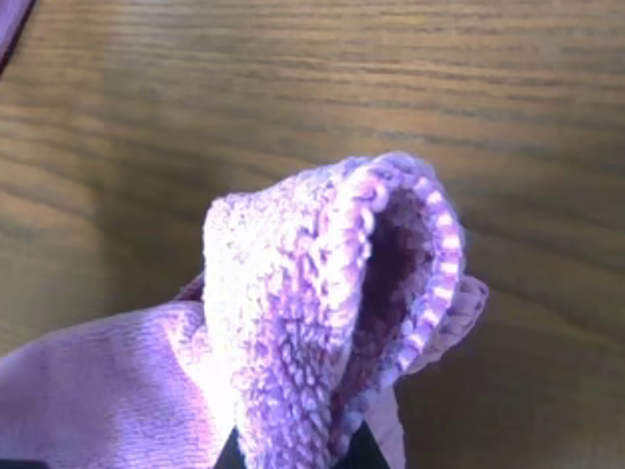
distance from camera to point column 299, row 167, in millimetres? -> Close to 258 millimetres.
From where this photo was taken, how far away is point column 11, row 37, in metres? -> 0.342 metres.
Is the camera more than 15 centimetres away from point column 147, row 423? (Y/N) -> Y.
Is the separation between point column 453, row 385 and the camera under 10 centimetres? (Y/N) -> N.
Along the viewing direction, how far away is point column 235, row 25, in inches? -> 11.4 inches, roughly.
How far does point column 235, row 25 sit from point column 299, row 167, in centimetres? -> About 8.0 centimetres apart.
